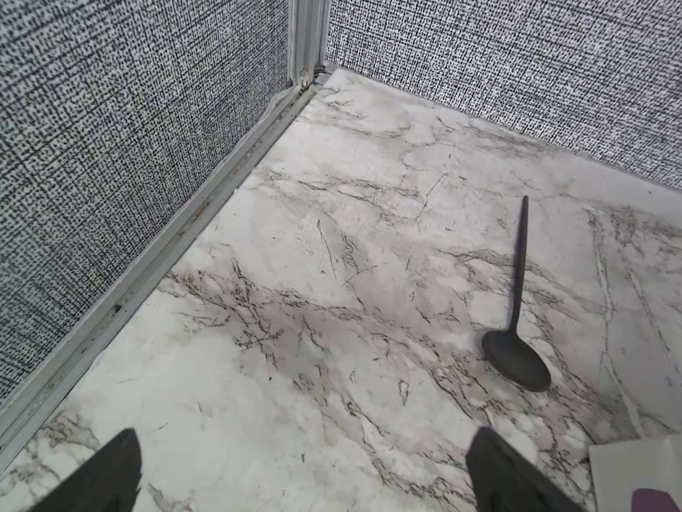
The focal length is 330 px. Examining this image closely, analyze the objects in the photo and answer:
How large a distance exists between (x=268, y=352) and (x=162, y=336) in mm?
79

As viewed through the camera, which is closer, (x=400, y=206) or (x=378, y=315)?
(x=378, y=315)

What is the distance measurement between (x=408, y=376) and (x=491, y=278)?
4.67 inches

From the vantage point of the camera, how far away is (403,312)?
279mm

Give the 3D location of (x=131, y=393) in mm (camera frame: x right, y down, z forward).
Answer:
(-142, 87, 209)

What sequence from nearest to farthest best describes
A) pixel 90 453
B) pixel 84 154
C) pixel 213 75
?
1. pixel 90 453
2. pixel 84 154
3. pixel 213 75

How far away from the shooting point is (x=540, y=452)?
24.5 cm

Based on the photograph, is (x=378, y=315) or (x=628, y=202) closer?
(x=378, y=315)

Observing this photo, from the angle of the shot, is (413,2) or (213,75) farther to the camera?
(413,2)

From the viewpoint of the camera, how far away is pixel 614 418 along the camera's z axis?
0.880ft

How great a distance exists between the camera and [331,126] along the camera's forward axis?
0.382 meters

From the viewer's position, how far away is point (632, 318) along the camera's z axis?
0.318 metres

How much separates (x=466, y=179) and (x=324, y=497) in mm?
306

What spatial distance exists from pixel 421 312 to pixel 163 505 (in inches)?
8.53

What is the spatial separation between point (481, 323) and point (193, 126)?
12.64 inches

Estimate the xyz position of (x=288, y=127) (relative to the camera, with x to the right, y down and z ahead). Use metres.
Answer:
(-0.061, -0.135, 0.370)

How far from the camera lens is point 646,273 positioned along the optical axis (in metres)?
0.347

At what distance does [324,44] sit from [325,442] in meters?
0.468

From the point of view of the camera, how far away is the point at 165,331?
0.764ft

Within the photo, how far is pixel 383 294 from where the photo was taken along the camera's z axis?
11.17 inches

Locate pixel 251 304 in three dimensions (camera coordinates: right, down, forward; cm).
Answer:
(-7.2, 3.6, 25.6)

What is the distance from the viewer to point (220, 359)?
9.11 inches

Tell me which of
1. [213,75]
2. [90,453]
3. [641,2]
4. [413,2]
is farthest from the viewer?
[413,2]
